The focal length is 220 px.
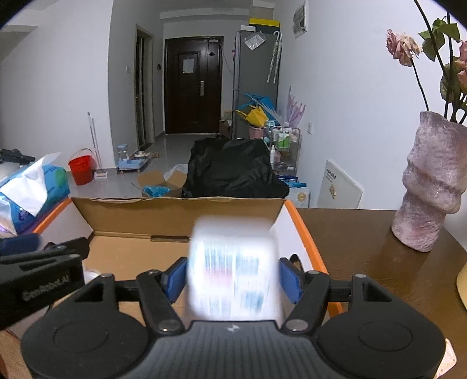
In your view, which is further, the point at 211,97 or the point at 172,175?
the point at 211,97

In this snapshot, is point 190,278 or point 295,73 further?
point 295,73

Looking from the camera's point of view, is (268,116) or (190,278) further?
(268,116)

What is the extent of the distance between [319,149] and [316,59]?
71.7cm

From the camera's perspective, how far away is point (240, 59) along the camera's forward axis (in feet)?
7.212

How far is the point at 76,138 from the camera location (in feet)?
6.781

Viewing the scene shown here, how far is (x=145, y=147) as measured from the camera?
10.873 ft

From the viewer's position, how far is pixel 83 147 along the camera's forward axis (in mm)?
2147

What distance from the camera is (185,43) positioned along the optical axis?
3.285 meters

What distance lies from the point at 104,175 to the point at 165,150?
1155 millimetres

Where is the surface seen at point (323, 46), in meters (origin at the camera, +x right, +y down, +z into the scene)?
(0.623, -1.153, 1.093)

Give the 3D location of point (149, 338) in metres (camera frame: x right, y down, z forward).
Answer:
(-0.023, 0.035, 0.049)

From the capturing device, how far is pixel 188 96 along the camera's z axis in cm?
389.5

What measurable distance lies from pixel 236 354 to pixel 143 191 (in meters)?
1.692

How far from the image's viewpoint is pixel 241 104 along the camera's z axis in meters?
2.495

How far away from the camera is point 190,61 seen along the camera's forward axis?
3.511m

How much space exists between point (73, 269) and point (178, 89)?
4576 mm

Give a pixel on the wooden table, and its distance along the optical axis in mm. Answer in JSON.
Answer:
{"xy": [365, 248], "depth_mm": 308}
